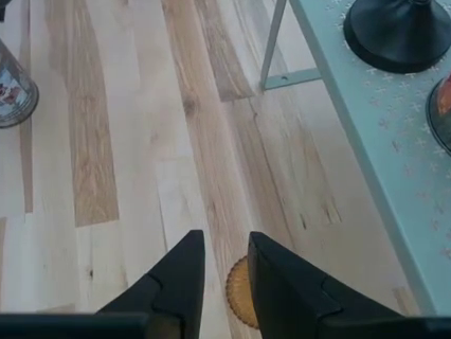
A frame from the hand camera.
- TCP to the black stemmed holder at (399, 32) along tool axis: 0.138 m.
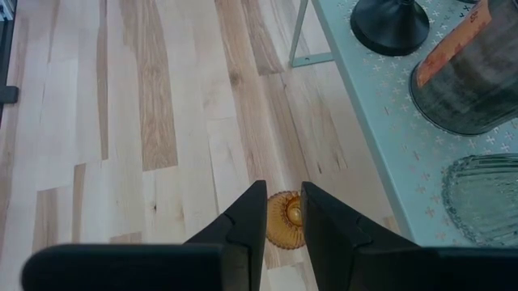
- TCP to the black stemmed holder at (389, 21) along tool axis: 0.144 m.
